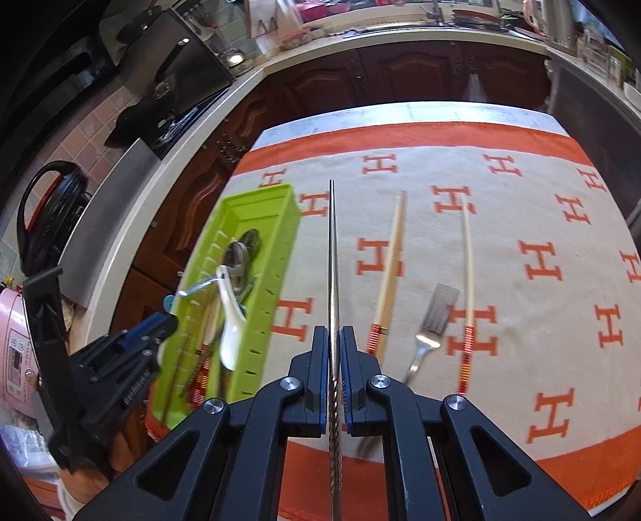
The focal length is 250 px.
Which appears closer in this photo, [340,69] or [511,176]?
[511,176]

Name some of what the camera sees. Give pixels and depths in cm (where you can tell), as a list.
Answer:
- metal chopstick [333, 257]
- metal fork [435, 321]: 19.8 cm

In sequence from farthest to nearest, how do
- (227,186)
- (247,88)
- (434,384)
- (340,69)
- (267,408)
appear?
1. (340,69)
2. (247,88)
3. (227,186)
4. (434,384)
5. (267,408)

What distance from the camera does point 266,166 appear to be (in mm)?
402

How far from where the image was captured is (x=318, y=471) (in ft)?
0.541

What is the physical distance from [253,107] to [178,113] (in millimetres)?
262

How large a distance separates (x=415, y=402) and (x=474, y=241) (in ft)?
0.682

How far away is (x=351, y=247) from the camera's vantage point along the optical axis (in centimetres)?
26.2

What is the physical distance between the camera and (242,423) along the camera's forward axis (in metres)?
0.061

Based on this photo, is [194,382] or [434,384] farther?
[194,382]

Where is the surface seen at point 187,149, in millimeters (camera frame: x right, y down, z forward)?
(-319, -278, 423)

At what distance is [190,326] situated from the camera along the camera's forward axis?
0.257 meters

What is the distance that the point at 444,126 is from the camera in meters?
0.316

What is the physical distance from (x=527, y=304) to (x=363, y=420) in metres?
0.203

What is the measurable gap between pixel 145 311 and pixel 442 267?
49.1 cm

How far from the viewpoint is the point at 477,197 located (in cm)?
24.0

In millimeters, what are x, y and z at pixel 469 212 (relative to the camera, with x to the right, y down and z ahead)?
(153, -69, 235)

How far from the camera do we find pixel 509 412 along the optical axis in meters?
0.138
